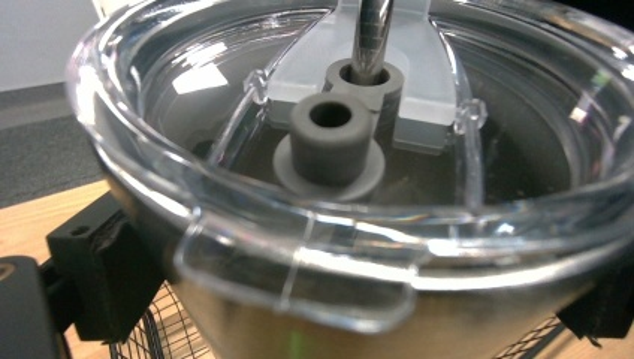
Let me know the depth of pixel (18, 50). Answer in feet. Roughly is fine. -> 4 ft.
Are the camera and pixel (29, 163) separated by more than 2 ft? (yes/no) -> Yes.
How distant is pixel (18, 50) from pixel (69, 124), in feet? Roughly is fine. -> 1 ft.
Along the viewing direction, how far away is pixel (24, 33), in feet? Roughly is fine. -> 4 ft.
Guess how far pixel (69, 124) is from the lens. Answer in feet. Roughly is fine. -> 4 ft.
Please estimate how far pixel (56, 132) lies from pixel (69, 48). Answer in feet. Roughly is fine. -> 1 ft.
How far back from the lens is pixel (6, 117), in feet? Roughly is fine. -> 4 ft.
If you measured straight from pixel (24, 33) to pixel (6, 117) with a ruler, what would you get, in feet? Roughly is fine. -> 1 ft.
